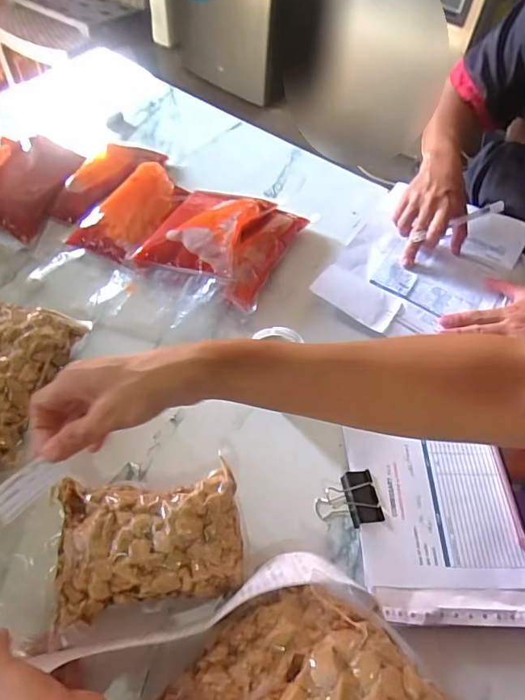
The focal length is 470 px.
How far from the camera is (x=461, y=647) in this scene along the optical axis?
0.397m

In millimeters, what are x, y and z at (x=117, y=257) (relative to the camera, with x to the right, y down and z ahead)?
(-184, -118, 601)

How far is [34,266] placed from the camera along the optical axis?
0.605m

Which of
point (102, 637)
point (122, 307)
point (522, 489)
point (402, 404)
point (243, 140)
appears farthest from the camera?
point (243, 140)

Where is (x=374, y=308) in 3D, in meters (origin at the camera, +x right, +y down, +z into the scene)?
(0.143, -0.053, 0.597)

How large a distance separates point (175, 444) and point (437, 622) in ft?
0.944

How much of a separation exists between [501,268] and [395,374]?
1.519 feet

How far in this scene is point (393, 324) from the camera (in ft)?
1.918

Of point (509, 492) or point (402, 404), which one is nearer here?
point (402, 404)

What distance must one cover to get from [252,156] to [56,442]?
2.088 feet

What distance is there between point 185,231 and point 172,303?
0.097 meters

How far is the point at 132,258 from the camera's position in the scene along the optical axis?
1.937ft

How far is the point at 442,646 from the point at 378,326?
0.333 metres

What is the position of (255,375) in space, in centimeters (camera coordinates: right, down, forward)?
(-0.5, 1.6, 30.4)

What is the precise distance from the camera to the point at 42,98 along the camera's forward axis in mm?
822

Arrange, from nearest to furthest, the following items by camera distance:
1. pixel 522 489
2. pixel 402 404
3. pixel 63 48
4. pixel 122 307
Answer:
pixel 402 404 < pixel 522 489 < pixel 122 307 < pixel 63 48

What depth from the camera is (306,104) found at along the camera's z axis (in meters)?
1.780

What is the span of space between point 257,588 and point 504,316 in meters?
0.434

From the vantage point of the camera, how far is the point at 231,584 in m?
0.389

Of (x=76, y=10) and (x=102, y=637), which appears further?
(x=76, y=10)

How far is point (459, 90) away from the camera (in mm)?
738

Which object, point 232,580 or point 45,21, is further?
point 45,21

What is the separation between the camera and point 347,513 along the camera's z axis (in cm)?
45.9
